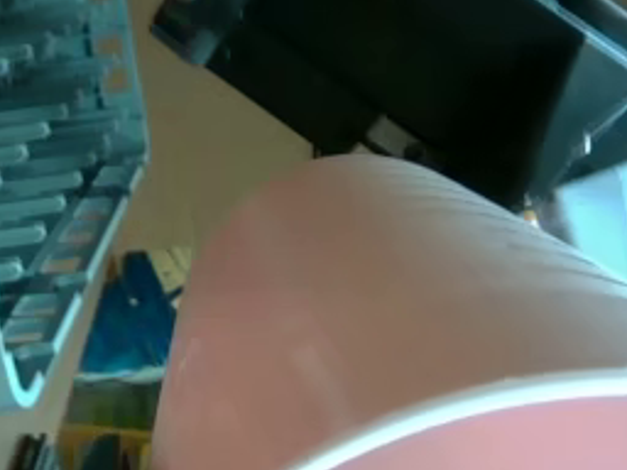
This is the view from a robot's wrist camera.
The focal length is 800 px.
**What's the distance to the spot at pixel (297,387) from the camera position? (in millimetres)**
74 millimetres.

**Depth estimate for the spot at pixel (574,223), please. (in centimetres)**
33.9 centimetres.

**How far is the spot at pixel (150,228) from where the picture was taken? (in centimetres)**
97.6 centimetres.

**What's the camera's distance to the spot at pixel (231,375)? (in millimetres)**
82 millimetres.

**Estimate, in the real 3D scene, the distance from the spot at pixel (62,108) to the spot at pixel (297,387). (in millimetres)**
604 millimetres.

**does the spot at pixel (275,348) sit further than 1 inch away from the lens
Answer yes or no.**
Yes.

